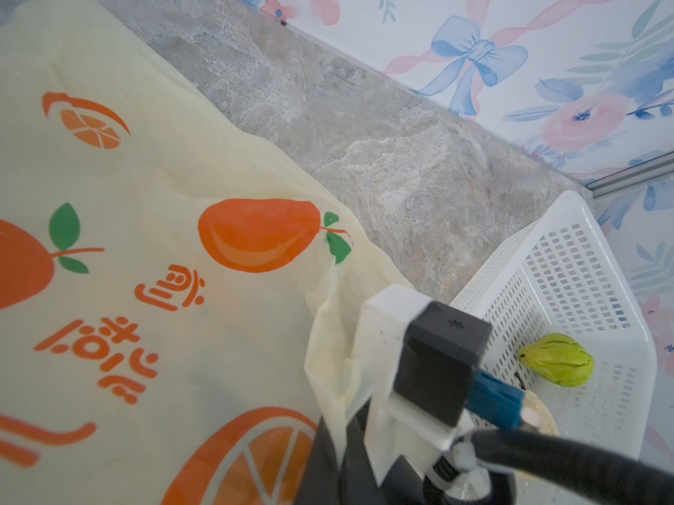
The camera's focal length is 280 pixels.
When the green pear at <558, 358> and pixel <468, 333> are compared by camera distance, the farther is the green pear at <558, 358>.
Between the white perforated basket at <575, 270> and pixel <438, 373>, the nearer to the camera turns out to be pixel <438, 373>.
The depth of pixel <536, 269> is 45 cm.
Between pixel <488, 180> and pixel <564, 354>, the more distant from the lens is pixel <488, 180>.
